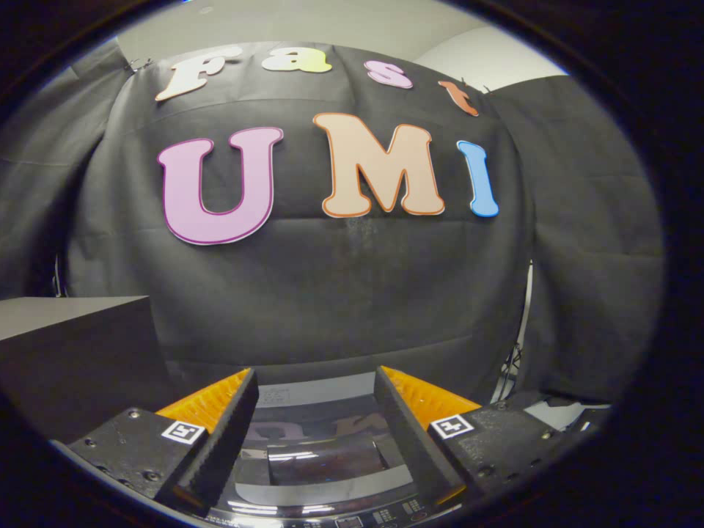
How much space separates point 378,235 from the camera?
49.9cm

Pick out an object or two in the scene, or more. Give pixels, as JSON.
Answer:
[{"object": "washing machine lid", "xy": [314, 458]}, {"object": "dark box", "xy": [64, 352]}]

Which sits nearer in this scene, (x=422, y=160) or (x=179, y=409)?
(x=179, y=409)

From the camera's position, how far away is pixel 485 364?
0.661 m

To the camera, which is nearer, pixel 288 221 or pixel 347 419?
pixel 347 419

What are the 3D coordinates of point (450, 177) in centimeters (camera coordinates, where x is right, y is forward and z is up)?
(26.9, 56.6, 26.4)

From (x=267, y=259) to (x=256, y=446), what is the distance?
36.3cm

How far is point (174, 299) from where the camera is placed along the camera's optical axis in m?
0.378

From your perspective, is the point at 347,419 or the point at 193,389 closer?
the point at 347,419

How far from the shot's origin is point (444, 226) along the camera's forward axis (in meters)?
0.558

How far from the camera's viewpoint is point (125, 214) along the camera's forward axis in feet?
1.074

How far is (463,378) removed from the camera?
625 millimetres

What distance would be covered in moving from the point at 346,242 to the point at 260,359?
332mm

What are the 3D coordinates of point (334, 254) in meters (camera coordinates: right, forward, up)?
(-0.033, 0.472, 0.021)

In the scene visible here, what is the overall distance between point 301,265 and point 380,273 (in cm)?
16.8

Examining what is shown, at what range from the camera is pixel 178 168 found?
360 millimetres

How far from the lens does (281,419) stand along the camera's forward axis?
264 millimetres

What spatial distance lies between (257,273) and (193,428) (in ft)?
1.314
